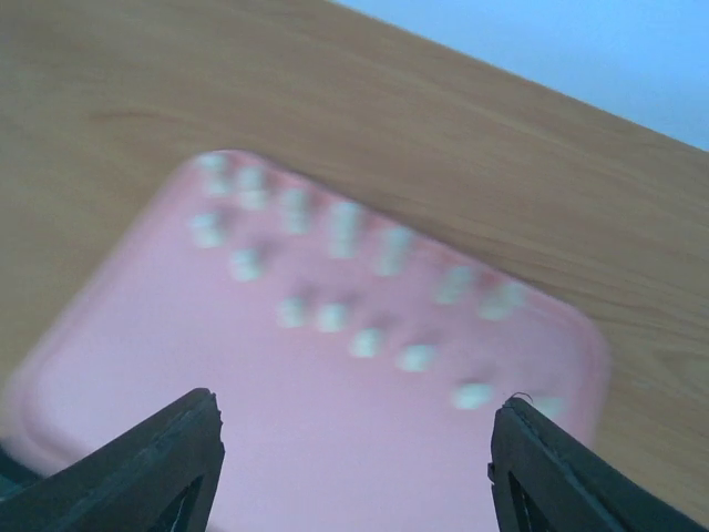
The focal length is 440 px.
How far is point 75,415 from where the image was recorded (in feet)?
0.807

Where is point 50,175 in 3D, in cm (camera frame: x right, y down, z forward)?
(-21.8, -6.4, 30.7)

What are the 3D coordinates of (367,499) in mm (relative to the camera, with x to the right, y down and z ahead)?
(7, 130, 240)

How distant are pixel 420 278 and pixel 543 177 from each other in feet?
0.447

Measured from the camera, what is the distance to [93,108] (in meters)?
0.332

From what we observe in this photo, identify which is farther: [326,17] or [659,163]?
[326,17]

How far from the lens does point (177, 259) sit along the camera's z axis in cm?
28.7

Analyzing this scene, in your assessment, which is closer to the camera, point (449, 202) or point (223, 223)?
point (223, 223)

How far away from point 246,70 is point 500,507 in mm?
362

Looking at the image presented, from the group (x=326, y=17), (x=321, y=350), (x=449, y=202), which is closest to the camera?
(x=321, y=350)

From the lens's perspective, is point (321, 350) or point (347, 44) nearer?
point (321, 350)

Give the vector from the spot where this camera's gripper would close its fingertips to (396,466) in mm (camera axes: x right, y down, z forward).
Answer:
(22, 81, 153)

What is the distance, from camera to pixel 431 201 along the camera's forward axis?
32.2 cm

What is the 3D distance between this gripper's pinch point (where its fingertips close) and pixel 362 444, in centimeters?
17.1

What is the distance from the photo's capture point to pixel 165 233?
0.293 meters

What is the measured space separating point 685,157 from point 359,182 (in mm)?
274

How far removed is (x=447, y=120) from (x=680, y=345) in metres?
0.234

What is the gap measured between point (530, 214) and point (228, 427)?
0.254m

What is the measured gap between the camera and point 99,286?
0.269 metres

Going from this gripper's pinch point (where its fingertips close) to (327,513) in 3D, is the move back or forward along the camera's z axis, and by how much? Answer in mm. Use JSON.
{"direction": "forward", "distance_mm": 141}

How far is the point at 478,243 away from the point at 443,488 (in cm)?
16.2

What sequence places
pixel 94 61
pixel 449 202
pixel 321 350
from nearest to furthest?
1. pixel 321 350
2. pixel 449 202
3. pixel 94 61

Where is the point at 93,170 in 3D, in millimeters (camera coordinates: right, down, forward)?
(-189, -69, 311)

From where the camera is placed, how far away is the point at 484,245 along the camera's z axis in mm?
311

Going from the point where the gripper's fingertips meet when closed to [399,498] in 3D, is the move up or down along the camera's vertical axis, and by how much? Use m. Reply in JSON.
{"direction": "down", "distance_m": 0.097}

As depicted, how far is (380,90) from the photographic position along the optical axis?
0.360 metres

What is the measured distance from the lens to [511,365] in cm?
27.5
